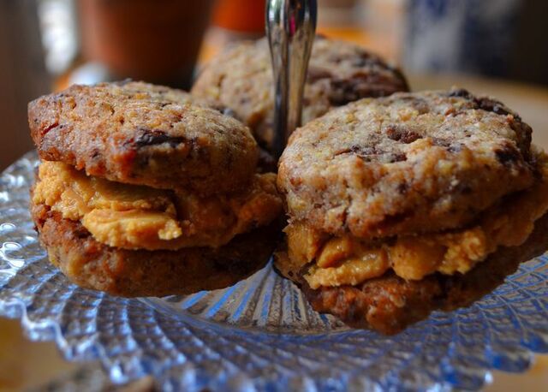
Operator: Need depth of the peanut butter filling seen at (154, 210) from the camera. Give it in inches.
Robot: Approx. 9.5 inches
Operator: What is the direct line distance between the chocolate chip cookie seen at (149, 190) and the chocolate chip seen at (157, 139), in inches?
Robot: Approx. 0.6 inches
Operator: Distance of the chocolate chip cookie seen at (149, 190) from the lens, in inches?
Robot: Approx. 9.6 inches
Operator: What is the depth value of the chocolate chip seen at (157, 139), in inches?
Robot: Approx. 9.3 inches
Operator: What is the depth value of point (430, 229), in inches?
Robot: Approx. 8.9 inches
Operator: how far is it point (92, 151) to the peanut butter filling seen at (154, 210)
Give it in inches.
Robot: Approx. 0.8 inches
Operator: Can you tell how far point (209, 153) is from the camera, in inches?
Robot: Approx. 9.4 inches
